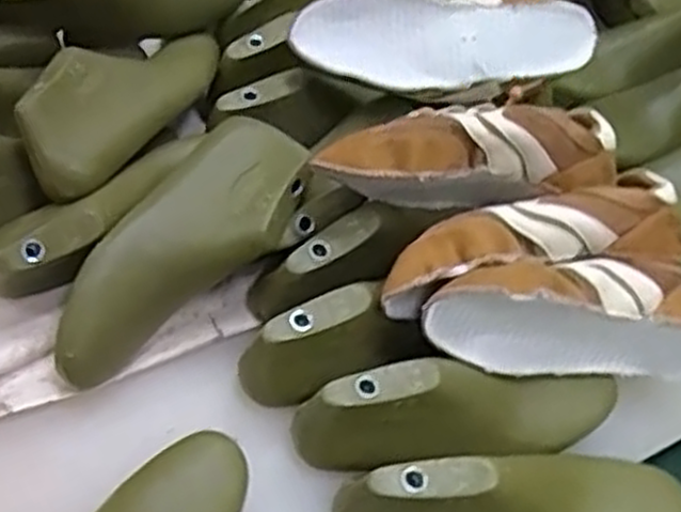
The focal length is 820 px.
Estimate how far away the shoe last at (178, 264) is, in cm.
62.9
